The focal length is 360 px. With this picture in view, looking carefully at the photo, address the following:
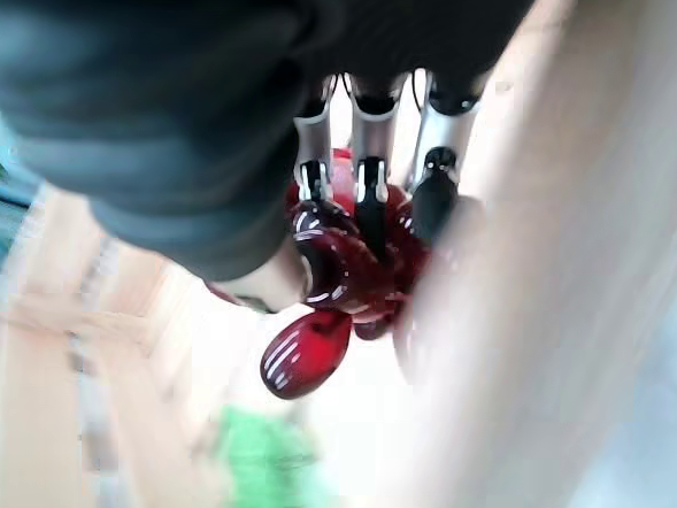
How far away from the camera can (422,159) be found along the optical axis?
5.31 inches

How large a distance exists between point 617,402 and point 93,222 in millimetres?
397

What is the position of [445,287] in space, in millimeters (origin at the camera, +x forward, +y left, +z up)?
(103, -30, -10)

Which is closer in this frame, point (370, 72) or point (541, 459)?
point (370, 72)

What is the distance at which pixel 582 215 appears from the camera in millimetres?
93

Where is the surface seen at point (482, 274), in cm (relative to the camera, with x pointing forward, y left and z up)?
(9.8, -3.8, -0.5)

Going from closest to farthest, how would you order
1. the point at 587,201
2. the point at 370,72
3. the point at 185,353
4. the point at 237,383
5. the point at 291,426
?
1. the point at 370,72
2. the point at 587,201
3. the point at 291,426
4. the point at 237,383
5. the point at 185,353

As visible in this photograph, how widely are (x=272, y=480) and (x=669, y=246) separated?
0.784ft

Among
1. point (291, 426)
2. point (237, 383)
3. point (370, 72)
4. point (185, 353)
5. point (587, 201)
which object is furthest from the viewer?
point (185, 353)

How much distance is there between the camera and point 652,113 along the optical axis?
0.09 m

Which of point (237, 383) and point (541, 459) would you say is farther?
point (237, 383)

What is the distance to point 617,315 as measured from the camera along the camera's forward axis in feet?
0.32

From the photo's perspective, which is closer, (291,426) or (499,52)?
(499,52)

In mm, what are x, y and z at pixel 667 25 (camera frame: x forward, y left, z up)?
(86, -74, 51)

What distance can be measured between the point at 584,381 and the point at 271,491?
20.9 cm

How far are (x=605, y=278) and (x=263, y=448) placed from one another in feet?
0.76

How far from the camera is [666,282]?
101 mm

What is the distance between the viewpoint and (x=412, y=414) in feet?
0.33

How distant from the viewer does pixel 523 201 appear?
9.6 cm

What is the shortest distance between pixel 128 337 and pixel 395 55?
418mm

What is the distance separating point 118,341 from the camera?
1.221ft

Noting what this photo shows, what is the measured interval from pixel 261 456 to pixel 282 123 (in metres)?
0.25

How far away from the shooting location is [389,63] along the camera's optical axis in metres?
0.07
